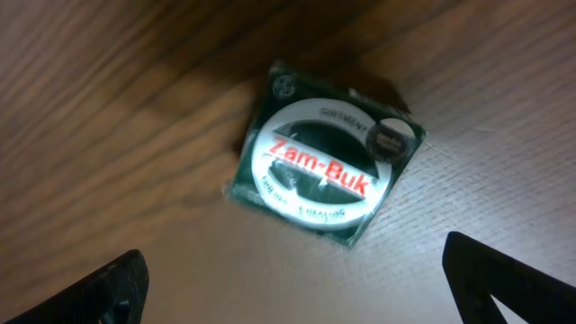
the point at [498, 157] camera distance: 131 millimetres
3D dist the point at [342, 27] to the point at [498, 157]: 91 millimetres
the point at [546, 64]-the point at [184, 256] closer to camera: the point at [546, 64]
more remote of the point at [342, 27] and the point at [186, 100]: the point at [186, 100]
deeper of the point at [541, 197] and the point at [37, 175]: the point at [37, 175]
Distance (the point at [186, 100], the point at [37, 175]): 119 millimetres
